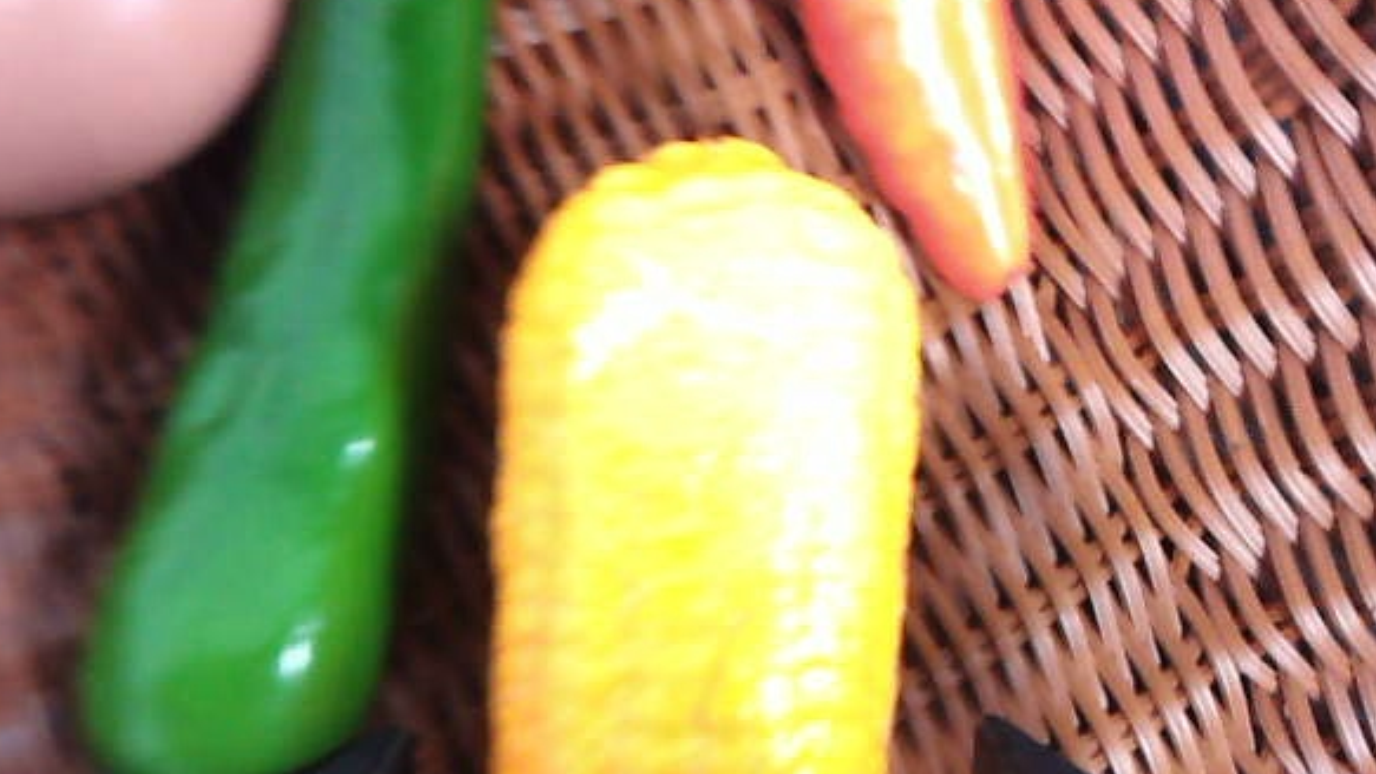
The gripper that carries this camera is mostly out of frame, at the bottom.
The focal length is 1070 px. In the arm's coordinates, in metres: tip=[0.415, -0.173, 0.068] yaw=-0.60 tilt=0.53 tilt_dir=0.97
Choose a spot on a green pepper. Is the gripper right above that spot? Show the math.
Green pepper: at (241, 624)
Where the gripper would land: (706, 752)
Error right in the image ≈ -0.051 m
Error up in the image ≈ 0.015 m
Image right, in the arm's axes = (cos(yaw), sin(yaw)) = (cos(-0.60), sin(-0.60)) = (0.825, -0.565)
Image up, in the arm's axes = (-sin(yaw), cos(yaw)) = (0.565, 0.825)
Move = error right * image right + error up * image up = -0.051 * (0.825, -0.565) + 0.015 * (0.565, 0.825) = (-0.034, 0.041) m
Target = tip + move = (0.415, -0.173) + (-0.034, 0.041) = (0.381, -0.132) m
Length of the move = sqrt((-0.034)^2 + 0.041^2) = 0.053 m
Lined up (within 0.02 m)? 0.053 >= 0.02, so no
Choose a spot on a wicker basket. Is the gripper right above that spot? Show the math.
Wicker basket: at (1176, 553)
Where the gripper would land: (706, 752)
Error right in the image ≈ 0.068 m
Error up in the image ≈ 0.026 m
Image right, in the arm's axes = (cos(yaw), sin(yaw)) = (cos(-0.60), sin(-0.60)) = (0.825, -0.565)
Image up, in the arm's axes = (-sin(yaw), cos(yaw)) = (0.565, 0.825)
Move = error right * image right + error up * image up = 0.068 * (0.825, -0.565) + 0.026 * (0.565, 0.825) = (0.071, -0.017) m
Target = tip + move = (0.415, -0.173) + (0.071, -0.017) = (0.486, -0.190) m
Length of the move = sqrt(0.071^2 + (-0.017)^2) = 0.073 m
Lined up (within 0.02 m)? 0.073 >= 0.02, so no
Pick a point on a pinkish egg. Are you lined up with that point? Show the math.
Pinkish egg: at (95, 50)
Where the gripper would land: (706, 752)
Error right in the image ≈ -0.071 m
Error up in the image ≈ 0.083 m
Image right, in the arm's axes = (cos(yaw), sin(yaw)) = (cos(-0.60), sin(-0.60)) = (0.825, -0.565)
Image up, in the arm's axes = (-sin(yaw), cos(yaw)) = (0.565, 0.825)
Move = error right * image right + error up * image up = -0.071 * (0.825, -0.565) + 0.083 * (0.565, 0.825) = (-0.012, 0.109) m
Target = tip + move = (0.415, -0.173) + (-0.012, 0.109) = (0.403, -0.064) m
Length of the move = sqrt((-0.012)^2 + 0.109^2) = 0.110 m
Lined up (within 0.02 m)? 0.110 >= 0.02, so no
